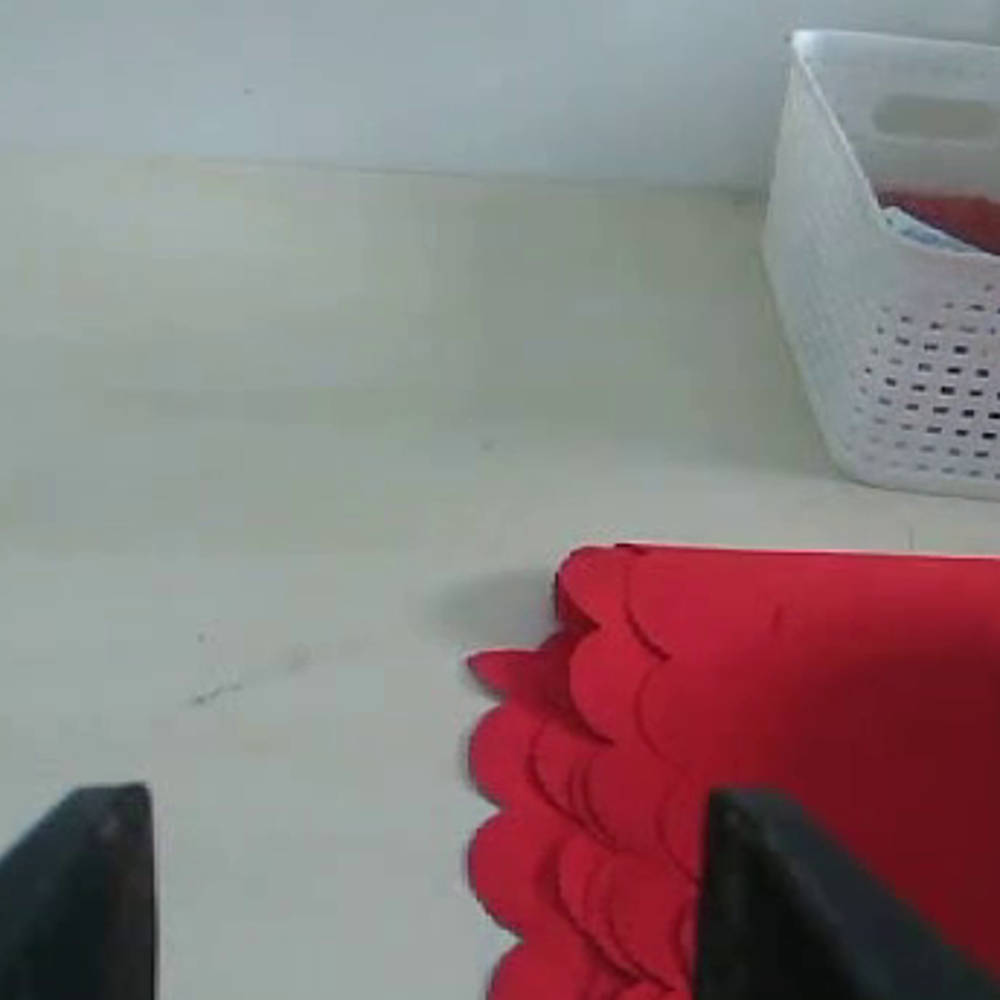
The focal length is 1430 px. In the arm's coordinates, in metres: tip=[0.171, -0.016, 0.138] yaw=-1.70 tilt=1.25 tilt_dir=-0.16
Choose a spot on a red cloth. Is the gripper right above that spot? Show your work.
Red cloth: pixel (937, 702)
Going straight down, the gripper lands: below the image
Gap right in the image ≈ 0.153 m
Gap up in the image ≈ 0.196 m
Image right, in the arm's axes = (cos(yaw), sin(yaw)) = (cos(-1.70), sin(-1.70)) = (-0.129, -0.992)
Image up, in the arm's axes = (-sin(yaw), cos(yaw)) = (0.992, -0.129)
Move = gap right × image right + gap up × image up = 0.153 × (-0.129, -0.992) + 0.196 × (0.992, -0.129) = (0.175, -0.177) m
Goal = tip + move = (0.171, -0.016) + (0.175, -0.177) = (0.346, -0.193) m
Distance to move = √(0.175² + (-0.177)²) = 0.249 m
Lined up (within 0.02 m)? 0.249 ≥ 0.02, so no
